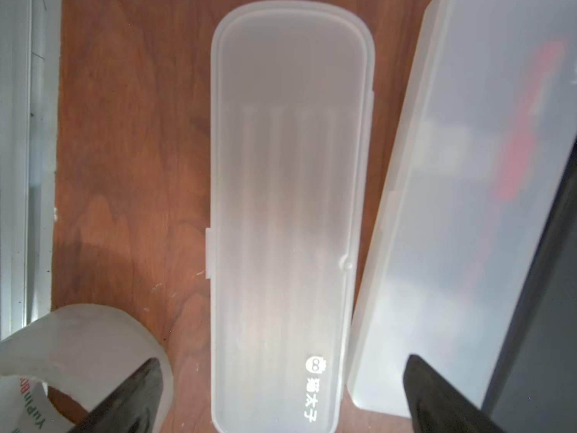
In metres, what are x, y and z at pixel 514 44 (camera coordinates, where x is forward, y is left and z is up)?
(0.113, -0.098, 0.070)

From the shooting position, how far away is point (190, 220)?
14.5cm

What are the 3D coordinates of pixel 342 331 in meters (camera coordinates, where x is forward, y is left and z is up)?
(0.143, -0.029, -0.059)

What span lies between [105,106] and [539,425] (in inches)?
11.10

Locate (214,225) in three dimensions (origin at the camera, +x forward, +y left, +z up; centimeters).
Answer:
(14.6, 4.2, -0.5)

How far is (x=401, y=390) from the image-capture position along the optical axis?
14.1 centimetres

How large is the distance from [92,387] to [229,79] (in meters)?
0.154

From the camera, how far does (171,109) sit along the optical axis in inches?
5.33

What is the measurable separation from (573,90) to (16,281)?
0.330 m

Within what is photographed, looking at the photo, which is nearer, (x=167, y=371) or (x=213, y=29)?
(x=213, y=29)

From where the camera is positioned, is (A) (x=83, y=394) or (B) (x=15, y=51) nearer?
(A) (x=83, y=394)

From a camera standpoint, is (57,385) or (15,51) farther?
(15,51)

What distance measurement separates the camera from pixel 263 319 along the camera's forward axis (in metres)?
0.148

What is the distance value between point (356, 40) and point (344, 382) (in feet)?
0.560

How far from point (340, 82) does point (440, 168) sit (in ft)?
0.206

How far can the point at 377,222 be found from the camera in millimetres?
140

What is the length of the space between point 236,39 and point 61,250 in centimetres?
15.0

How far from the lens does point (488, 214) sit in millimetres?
127

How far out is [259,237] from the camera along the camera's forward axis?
14.6cm

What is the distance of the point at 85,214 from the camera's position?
147mm

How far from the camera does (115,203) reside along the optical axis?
0.145m
